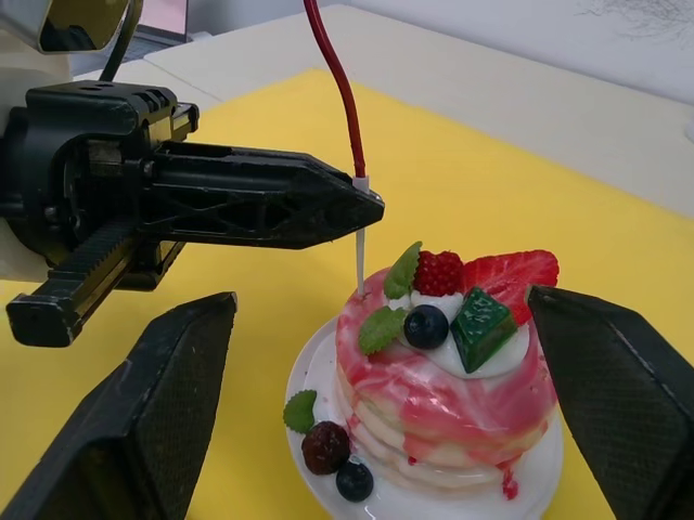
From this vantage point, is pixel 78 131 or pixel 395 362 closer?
pixel 78 131

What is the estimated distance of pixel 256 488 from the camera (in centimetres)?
17.3

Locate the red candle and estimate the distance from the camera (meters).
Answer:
[341,81], 0.130 meters

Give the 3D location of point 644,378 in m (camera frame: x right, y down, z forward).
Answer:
(0.046, 0.018, 0.064)

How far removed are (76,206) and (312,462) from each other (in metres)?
0.123

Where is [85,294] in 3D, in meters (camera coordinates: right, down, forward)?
(-0.064, 0.008, 0.102)

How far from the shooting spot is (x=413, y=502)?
154 mm

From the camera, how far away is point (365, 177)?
0.137 metres

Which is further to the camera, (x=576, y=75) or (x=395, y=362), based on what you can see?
(x=576, y=75)

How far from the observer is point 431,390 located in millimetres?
134

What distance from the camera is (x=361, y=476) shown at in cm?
16.0

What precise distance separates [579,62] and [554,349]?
630 mm

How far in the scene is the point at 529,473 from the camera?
0.162m

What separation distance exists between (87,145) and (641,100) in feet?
2.066

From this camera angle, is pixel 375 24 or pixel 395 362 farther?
pixel 375 24

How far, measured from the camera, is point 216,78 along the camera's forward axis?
528mm

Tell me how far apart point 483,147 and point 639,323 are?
1.144 feet

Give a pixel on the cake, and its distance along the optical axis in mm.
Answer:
(445, 374), 136 mm

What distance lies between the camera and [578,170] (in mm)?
394
